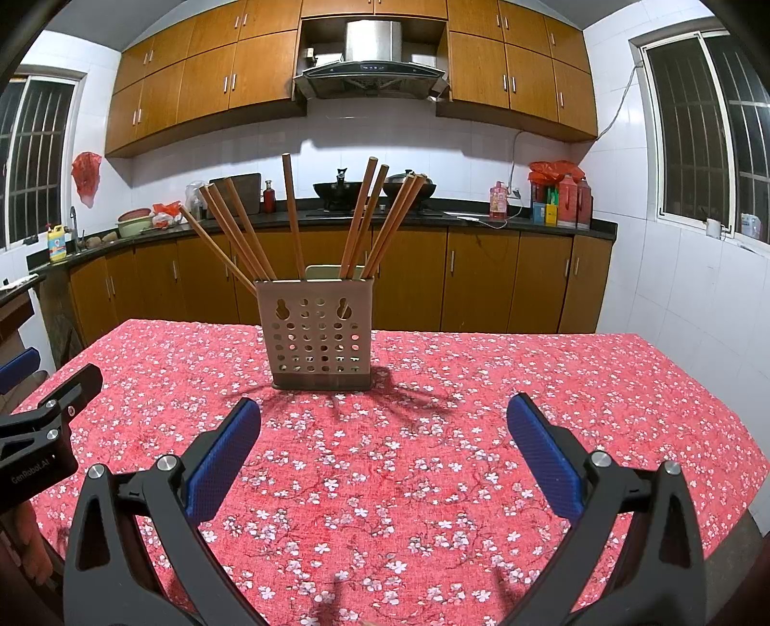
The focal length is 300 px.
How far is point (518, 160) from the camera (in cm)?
179.3
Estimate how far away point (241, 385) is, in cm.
35.2
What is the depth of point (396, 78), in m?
1.298
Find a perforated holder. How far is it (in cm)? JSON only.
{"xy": [316, 324], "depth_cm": 32.3}
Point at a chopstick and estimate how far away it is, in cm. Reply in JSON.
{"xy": [351, 244], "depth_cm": 27.5}
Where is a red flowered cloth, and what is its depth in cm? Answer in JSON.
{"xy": [389, 505], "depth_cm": 20.6}
